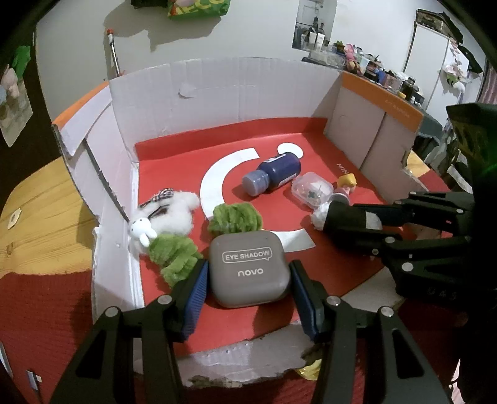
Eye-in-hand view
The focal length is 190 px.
1. To move the white plush bunny toward the frame edge it is already nearest, should the wrist yaw right or left?
right
2. Suppose a half-photo thumbnail must include the white plush bunny. Which half, right or left, should it show?
left
